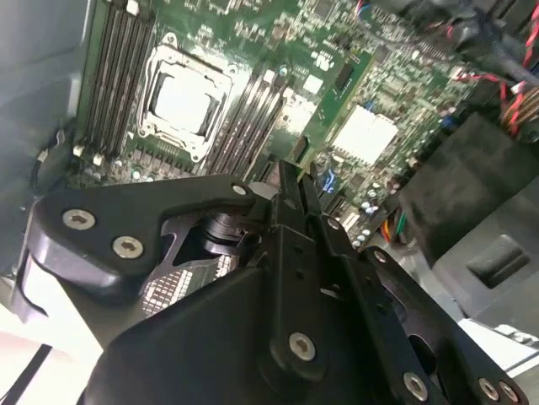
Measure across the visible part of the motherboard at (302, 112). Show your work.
Real size ≈ 31.8 cm
Opposite edges: (86, 67), (432, 139)
Size in pixels = √((432 − 86)² + (139 − 67)²) = 353 px
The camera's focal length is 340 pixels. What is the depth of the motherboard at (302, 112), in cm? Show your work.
Depth = focal length × real size / size in pixels = 340 × 31.8 / 353 = 30.6 cm
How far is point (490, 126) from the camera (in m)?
0.24
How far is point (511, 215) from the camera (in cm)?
20.0
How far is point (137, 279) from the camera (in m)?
0.07
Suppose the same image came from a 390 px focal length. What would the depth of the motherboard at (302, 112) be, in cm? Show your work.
Depth = focal length × real size / size in pixels = 390 × 31.8 / 353 = 35.1 cm
